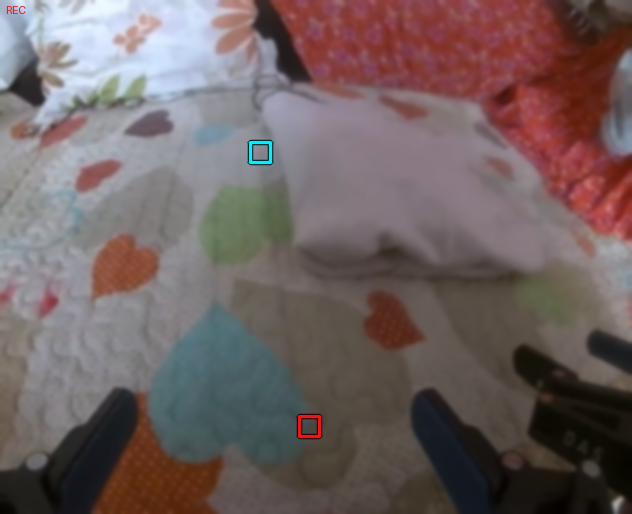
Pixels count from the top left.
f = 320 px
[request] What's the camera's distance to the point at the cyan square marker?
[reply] From where the picture was taken, the point at the cyan square marker is about 32.0 centimetres away.
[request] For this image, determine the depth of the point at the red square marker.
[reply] The camera depth at the point at the red square marker is 14.8 centimetres.
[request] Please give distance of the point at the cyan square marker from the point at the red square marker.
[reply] The segment joining the point at the cyan square marker and the point at the red square marker has a length of 26.5 centimetres.
